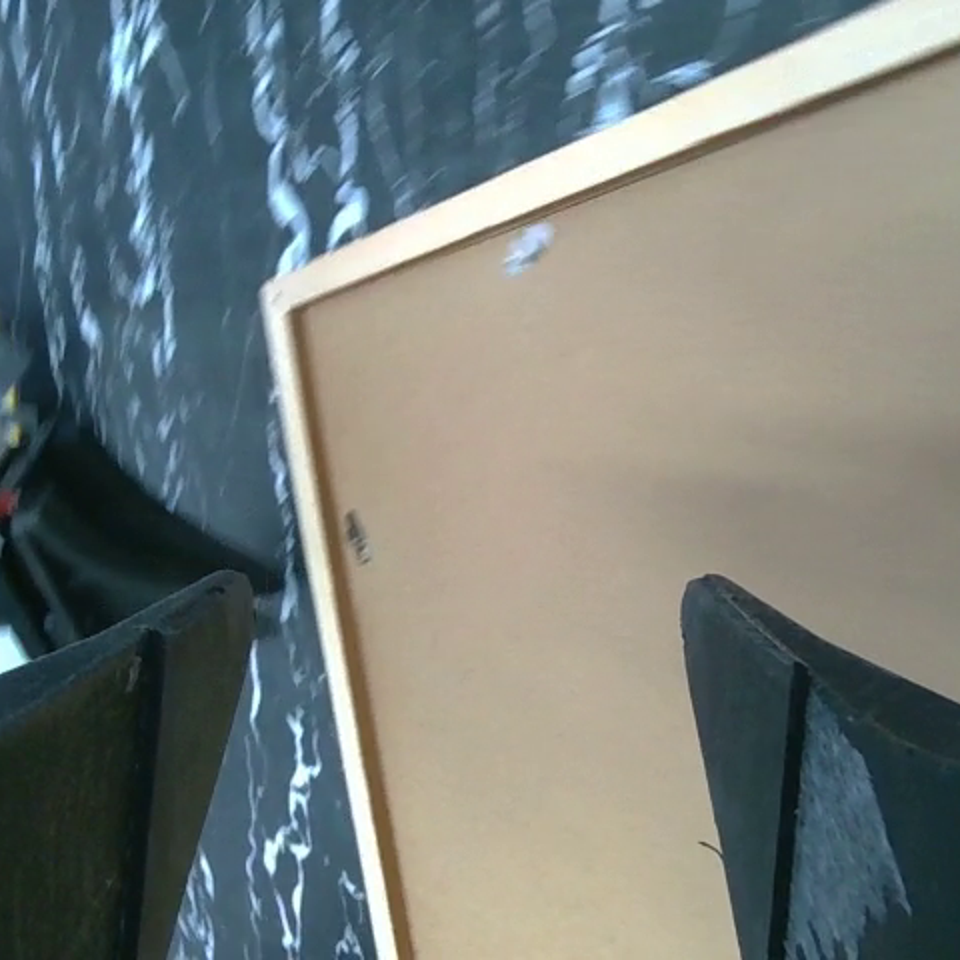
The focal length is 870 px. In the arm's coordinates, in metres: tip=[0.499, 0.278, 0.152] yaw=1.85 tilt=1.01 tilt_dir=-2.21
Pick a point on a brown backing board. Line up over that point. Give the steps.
Brown backing board: pixel (851, 379)
Going straight down, the gripper lands at: (798, 505)
Offset right in the picture ≈ 0.013 m
Offset up in the picture ≈ 0.036 m
Picture right, in the arm's axes = (cos(yaw), sin(yaw)) = (cos(1.85), sin(1.85)) = (-0.276, 0.961)
Picture up, in the arm's axes = (-sin(yaw), cos(yaw)) = (-0.961, -0.276)
Move = offset right × picture right + offset up × picture up = 0.013 × (-0.276, 0.961) + 0.036 × (-0.961, -0.276) = (-0.038, 0.003) m
Target = tip + move = (0.499, 0.278) + (-0.038, 0.003) = (0.461, 0.281) m
Distance to move = √((-0.038)² + 0.003²) = 0.038 m
Lined up already (within 0.02 m)? 0.038 ≥ 0.02, so no
